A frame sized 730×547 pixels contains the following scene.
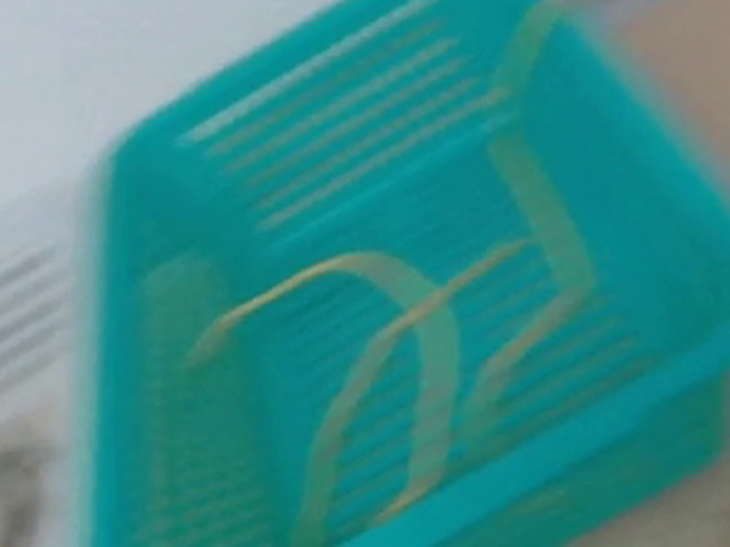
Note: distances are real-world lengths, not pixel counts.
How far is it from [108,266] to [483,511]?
0.865 ft

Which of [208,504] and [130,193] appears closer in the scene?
[208,504]

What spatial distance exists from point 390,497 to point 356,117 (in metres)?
0.238

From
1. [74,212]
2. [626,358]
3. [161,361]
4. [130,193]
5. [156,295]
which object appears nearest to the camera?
[626,358]

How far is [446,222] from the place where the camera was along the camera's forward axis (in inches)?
21.45

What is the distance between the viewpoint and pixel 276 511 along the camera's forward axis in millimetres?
455

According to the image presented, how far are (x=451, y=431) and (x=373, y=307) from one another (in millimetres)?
105

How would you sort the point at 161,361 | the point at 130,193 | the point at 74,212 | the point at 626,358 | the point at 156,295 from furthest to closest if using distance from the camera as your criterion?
1. the point at 74,212
2. the point at 130,193
3. the point at 156,295
4. the point at 161,361
5. the point at 626,358

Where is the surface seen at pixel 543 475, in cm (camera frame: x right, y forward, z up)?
(5.4, 28.6, -6.1)

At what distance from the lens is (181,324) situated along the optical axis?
1.664 feet

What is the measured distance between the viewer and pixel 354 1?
547 millimetres

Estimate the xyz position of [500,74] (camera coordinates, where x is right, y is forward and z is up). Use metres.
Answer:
(0.080, 0.561, 0.118)

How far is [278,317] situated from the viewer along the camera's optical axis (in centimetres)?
56.5

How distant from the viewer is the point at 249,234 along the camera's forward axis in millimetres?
603

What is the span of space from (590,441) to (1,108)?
503mm

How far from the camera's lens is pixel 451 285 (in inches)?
20.06

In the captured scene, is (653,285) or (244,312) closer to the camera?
(653,285)

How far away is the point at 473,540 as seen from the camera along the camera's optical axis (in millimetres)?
340

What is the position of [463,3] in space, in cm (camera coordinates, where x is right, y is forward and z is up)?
(5.7, 54.3, 15.5)

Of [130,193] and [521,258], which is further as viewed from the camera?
[130,193]

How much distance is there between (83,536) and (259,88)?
0.284 meters

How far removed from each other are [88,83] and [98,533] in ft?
1.227

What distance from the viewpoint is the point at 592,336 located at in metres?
0.438
